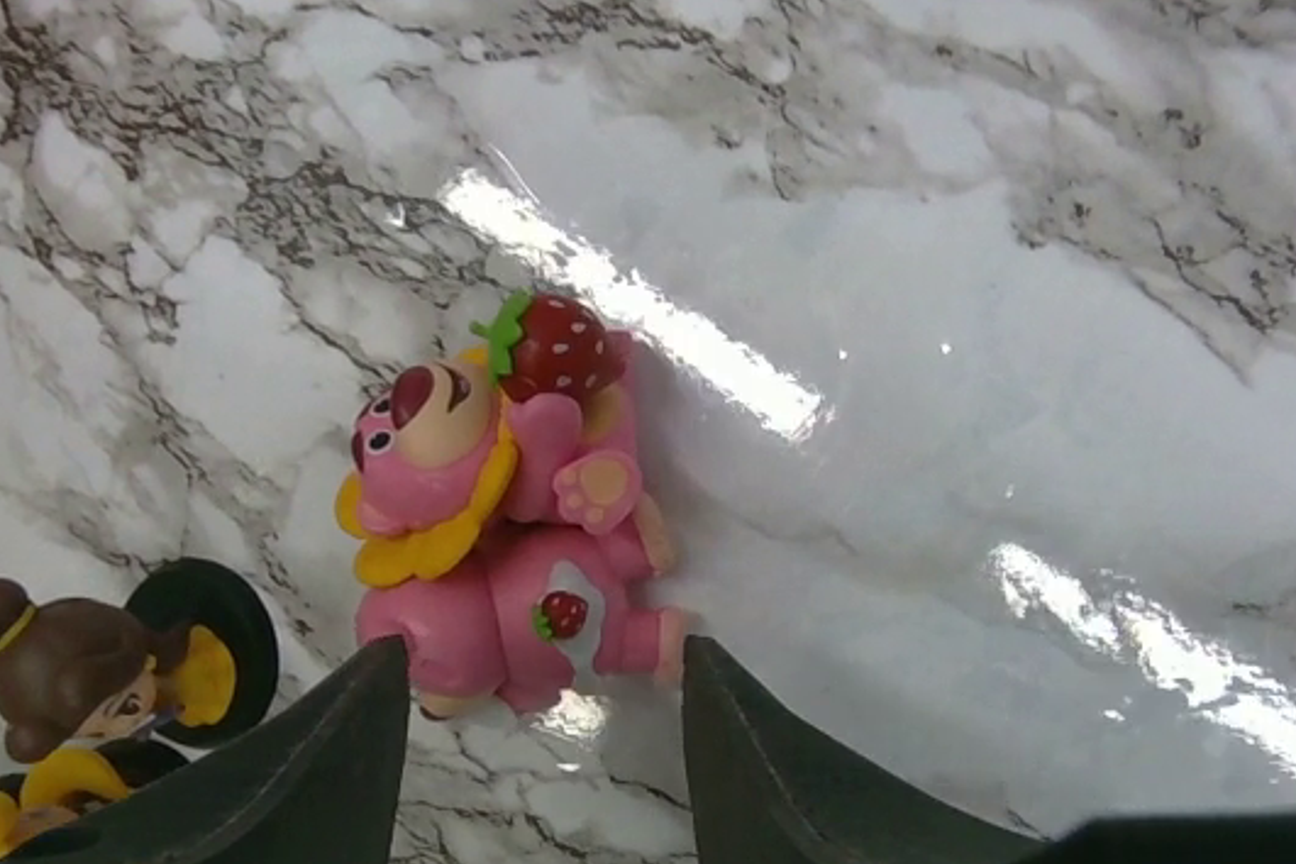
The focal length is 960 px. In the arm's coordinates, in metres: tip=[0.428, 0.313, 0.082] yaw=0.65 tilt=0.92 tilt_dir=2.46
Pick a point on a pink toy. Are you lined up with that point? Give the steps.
Pink toy: at (508, 540)
Where the gripper would land if lowered straight down: (594, 643)
Error right in the picture ≈ -0.018 m
Error up in the picture ≈ 0.020 m
Picture right, in the arm's axes = (cos(yaw), sin(yaw)) = (cos(0.65), sin(0.65)) = (0.796, 0.605)
Picture up, in the arm's axes = (-sin(yaw), cos(yaw)) = (-0.605, 0.796)
Move = error right × picture right + error up × picture up = -0.018 × (0.796, 0.605) + 0.020 × (-0.605, 0.796) = (-0.026, 0.005) m
New position = tip + move = (0.428, 0.313) + (-0.026, 0.005) = (0.402, 0.318) m
Distance to move = √((-0.026)² + 0.005²) = 0.026 m
Lined up (within 0.02 m)? 0.026 ≥ 0.02, so no
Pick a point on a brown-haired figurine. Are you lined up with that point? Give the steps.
Brown-haired figurine: at (64, 665)
Where the gripper would land if lowered straight down: (594, 643)
Error right in the picture ≈ -0.099 m
Error up in the picture ≈ -0.004 m
Picture right, in the arm's axes = (cos(yaw), sin(yaw)) = (cos(0.65), sin(0.65)) = (0.796, 0.605)
Picture up, in the arm's axes = (-sin(yaw), cos(yaw)) = (-0.605, 0.796)
Move = error right × picture right + error up × picture up = -0.099 × (0.796, 0.605) + (-0.004) × (-0.605, 0.796) = (-0.076, -0.063) m
New position = tip + move = (0.428, 0.313) + (-0.076, -0.063) = (0.352, 0.250) m
Distance to move = √((-0.076)² + (-0.063)²) = 0.099 m
Lined up (within 0.02 m)? 0.099 ≥ 0.02, so no
